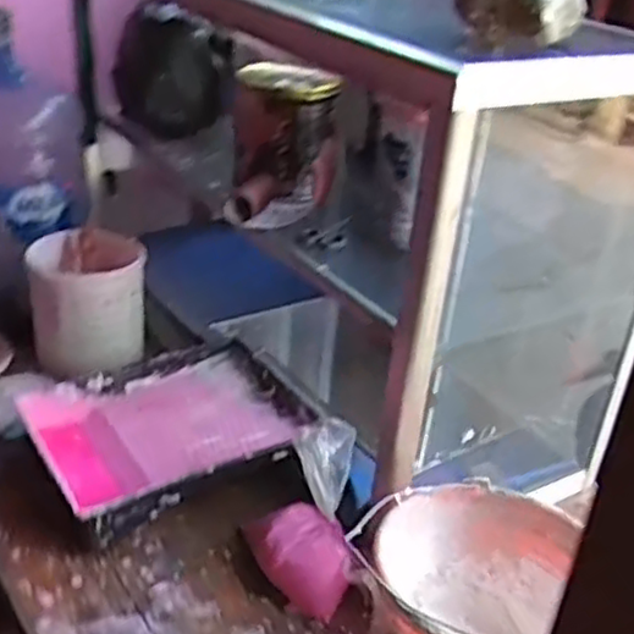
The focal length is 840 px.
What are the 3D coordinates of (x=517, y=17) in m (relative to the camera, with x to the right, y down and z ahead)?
(0.189, -0.281, 0.815)

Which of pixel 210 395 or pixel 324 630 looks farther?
pixel 210 395

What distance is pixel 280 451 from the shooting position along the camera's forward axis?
1100 millimetres

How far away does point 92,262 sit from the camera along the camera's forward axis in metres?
1.397

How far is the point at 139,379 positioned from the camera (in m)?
1.251

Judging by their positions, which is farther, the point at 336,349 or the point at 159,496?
the point at 336,349

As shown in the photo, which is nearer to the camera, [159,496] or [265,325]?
[159,496]

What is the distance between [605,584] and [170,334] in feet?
3.905

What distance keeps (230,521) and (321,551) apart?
0.169 meters

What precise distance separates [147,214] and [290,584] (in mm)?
1021

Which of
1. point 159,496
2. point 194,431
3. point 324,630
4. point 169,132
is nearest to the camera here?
point 324,630

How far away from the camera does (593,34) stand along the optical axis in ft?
3.586

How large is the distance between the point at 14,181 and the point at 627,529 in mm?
1374

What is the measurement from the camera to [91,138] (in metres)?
1.589

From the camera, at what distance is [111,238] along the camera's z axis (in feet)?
4.567

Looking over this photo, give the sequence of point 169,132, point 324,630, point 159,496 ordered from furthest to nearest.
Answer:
1. point 169,132
2. point 159,496
3. point 324,630

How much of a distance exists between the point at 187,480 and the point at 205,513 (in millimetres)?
79

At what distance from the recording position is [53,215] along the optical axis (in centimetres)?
151.8

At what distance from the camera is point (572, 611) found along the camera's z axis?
13.49 inches

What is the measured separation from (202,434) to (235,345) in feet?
0.523

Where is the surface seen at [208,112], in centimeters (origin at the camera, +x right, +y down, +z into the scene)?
(-18.8, -35.0, 147.4)

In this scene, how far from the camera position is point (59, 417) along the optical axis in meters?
1.204

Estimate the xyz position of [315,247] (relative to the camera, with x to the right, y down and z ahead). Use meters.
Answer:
(-0.002, -0.089, 1.092)
